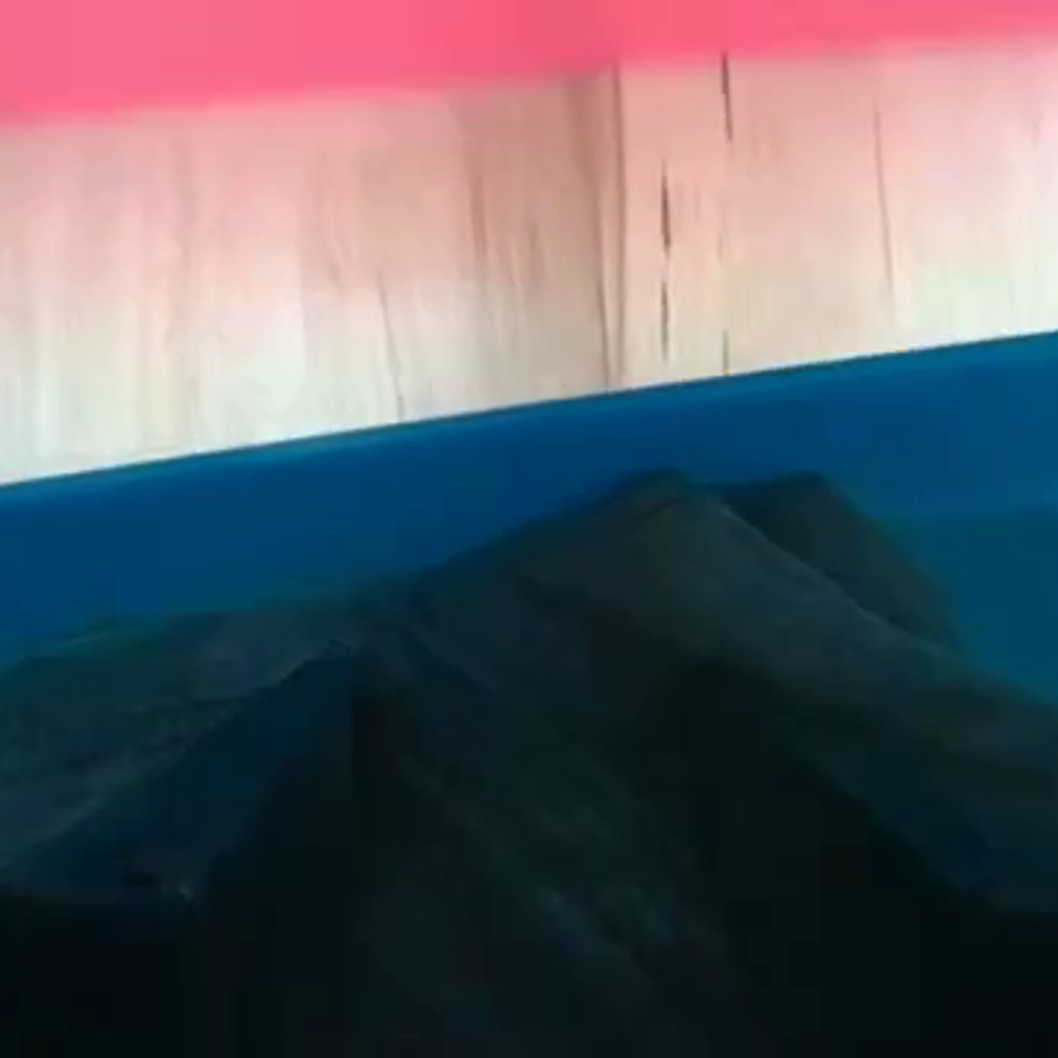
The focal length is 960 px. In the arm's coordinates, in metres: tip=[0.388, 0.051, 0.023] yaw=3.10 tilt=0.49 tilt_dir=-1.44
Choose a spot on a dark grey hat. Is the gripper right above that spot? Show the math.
Dark grey hat: pixel (621, 733)
Going straight down, the gripper lands at: (526, 689)
Gap right in the picture ≈ 0.012 m
Gap up in the picture ≈ -0.005 m
Picture right, in the arm's axes = (cos(yaw), sin(yaw)) = (cos(3.10), sin(3.10)) = (-0.999, 0.042)
Picture up, in the arm's axes = (-sin(yaw), cos(yaw)) = (-0.042, -0.999)
Move = gap right · picture right + gap up · picture up = 0.012 · (-0.999, 0.042) + (-0.005) · (-0.042, -0.999) = (-0.012, 0.005) m
Target = tip + move = (0.388, 0.051) + (-0.012, 0.005) = (0.376, 0.056) m
Length of the move = √((-0.012)² + 0.005²) = 0.013 m
Lined up (within 0.02 m)? 0.013 < 0.02, so yes
